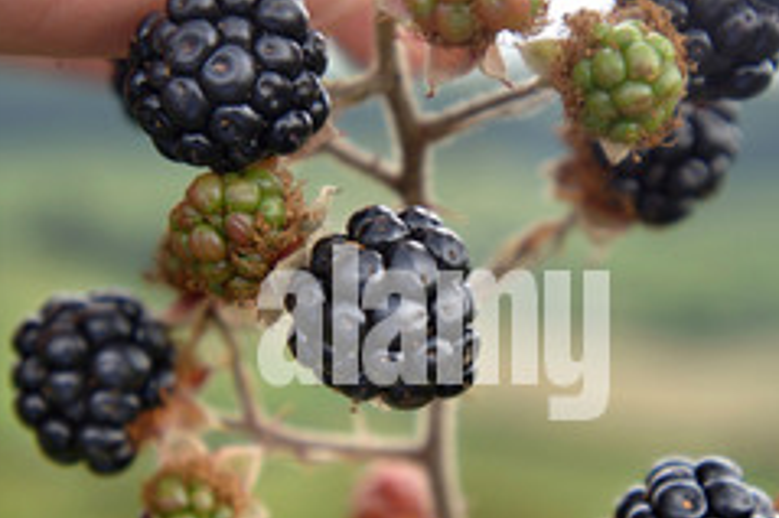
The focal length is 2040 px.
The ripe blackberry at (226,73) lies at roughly 166 mm from the camera.
